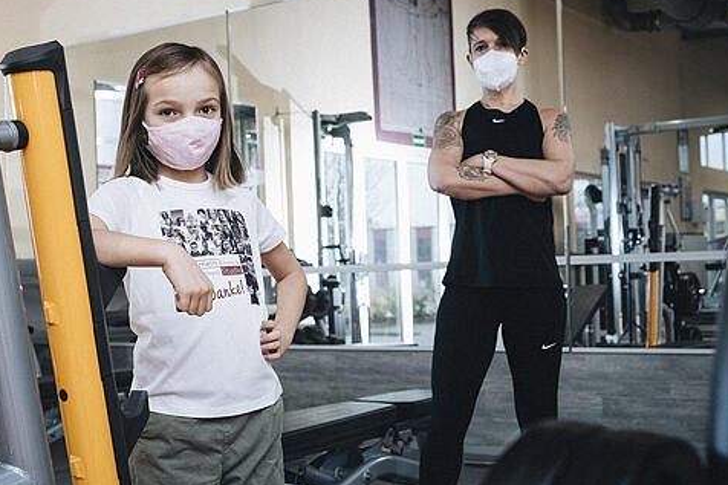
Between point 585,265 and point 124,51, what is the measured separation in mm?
2571

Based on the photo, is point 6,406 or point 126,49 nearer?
point 6,406

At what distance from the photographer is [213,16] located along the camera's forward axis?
478 centimetres

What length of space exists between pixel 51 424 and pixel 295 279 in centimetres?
223

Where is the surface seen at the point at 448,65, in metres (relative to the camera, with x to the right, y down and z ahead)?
(0.36, -0.76, 4.35)

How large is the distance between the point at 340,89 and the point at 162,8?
1.13m

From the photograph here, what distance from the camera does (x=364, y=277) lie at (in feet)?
14.8

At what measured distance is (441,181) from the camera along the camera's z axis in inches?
87.1

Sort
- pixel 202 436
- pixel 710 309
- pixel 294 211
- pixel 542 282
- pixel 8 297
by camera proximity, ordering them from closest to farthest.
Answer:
pixel 8 297, pixel 202 436, pixel 542 282, pixel 710 309, pixel 294 211

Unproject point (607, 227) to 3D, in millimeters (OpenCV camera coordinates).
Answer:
(987, -59, 4137)

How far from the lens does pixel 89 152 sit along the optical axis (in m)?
5.13

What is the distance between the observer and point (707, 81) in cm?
405

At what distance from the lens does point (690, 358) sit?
3715 mm

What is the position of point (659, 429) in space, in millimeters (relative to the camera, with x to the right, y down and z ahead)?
(1065, 676, 3650)

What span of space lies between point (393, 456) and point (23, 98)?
2.00 meters

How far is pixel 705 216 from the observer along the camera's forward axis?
3858mm

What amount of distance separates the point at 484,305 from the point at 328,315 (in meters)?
2.61

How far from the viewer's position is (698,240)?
12.9 ft

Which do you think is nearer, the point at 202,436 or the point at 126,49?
the point at 202,436

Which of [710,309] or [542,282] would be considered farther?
[710,309]

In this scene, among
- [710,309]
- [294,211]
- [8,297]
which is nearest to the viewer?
[8,297]

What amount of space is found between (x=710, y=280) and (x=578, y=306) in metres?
0.52

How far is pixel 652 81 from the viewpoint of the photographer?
4101 millimetres
